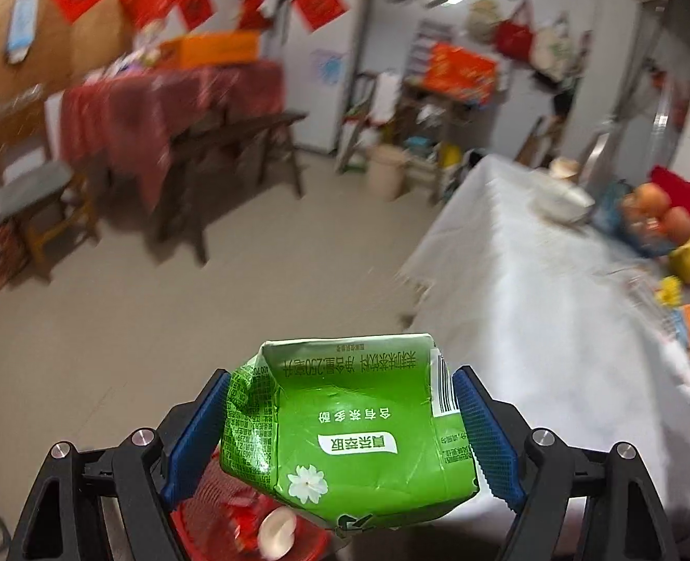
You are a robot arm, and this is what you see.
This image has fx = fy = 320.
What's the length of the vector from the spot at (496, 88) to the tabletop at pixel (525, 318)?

About 2.28 meters.

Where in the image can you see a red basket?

(244, 542)

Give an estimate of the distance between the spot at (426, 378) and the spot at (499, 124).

Around 2.56 meters, point to point.

